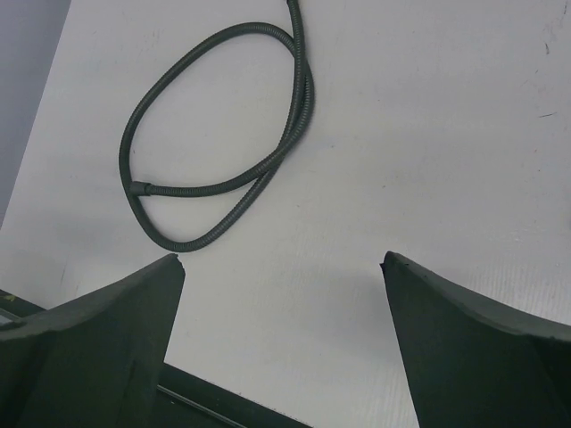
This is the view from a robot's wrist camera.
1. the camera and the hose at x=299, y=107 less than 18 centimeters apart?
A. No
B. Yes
A
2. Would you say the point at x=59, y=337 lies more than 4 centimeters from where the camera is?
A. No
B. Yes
B
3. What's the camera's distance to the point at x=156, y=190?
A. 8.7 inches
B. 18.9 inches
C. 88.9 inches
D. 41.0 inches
B
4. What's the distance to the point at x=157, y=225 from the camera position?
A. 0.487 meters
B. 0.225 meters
A
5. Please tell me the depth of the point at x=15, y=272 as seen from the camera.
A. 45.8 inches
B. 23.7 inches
B
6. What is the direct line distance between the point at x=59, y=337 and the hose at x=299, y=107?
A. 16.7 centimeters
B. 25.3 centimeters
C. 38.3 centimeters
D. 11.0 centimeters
C
